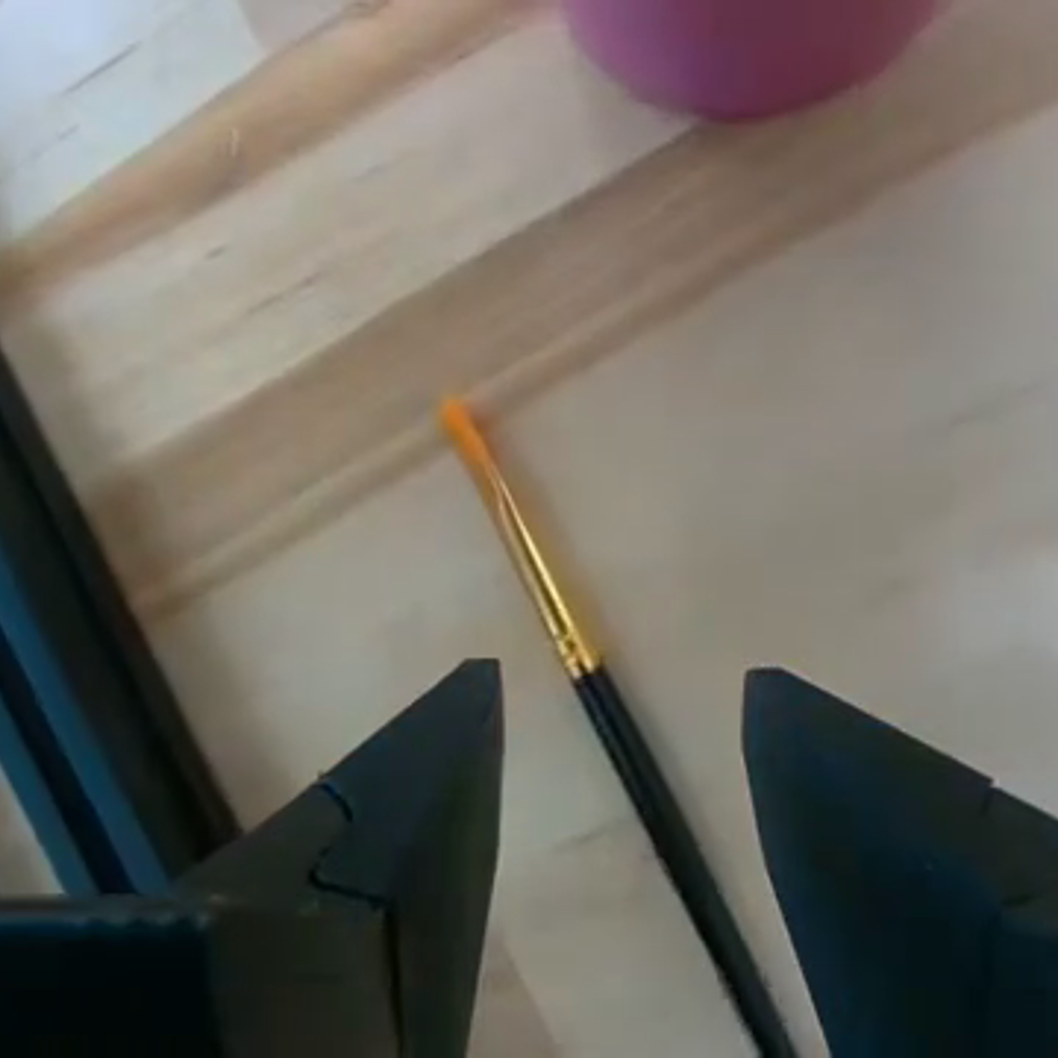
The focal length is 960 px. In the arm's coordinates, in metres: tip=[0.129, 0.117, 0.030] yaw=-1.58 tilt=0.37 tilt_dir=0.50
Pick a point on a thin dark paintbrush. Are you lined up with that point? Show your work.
Thin dark paintbrush: pixel (656, 806)
Spot straight below the gripper: (647, 657)
Gap right in the picture: about 0.001 m
Gap up in the picture: about -0.023 m
Picture right, in the arm's axes = (cos(yaw), sin(yaw)) = (cos(-1.58), sin(-1.58)) = (-0.009, -1.000)
Picture up, in the arm's axes = (-sin(yaw), cos(yaw)) = (1.000, -0.009)
Move = gap right * picture right + gap up * picture up = 0.001 * (-0.009, -1.000) + (-0.023) * (1.000, -0.009) = (-0.023, -0.001) m
Target = tip + move = (0.129, 0.117) + (-0.023, -0.001) = (0.106, 0.116) m
Length of the move = sqrt((-0.023)^2 + (-0.001)^2) = 0.023 m
Lined up (within 0.02 m)? 0.023 >= 0.02, so no
